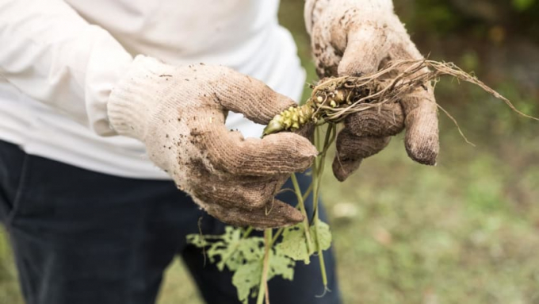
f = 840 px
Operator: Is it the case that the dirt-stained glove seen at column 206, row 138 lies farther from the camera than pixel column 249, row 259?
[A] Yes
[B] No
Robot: B
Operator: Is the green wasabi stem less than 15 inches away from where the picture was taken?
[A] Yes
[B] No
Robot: B
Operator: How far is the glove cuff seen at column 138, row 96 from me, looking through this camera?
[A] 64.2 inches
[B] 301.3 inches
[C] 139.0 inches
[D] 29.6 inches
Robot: D
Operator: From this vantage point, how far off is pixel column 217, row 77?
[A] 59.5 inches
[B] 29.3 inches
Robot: B
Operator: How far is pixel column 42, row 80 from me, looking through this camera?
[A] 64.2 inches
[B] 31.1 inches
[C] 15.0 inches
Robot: B
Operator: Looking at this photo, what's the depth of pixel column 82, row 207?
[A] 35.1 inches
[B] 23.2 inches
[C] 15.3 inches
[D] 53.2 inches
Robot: A
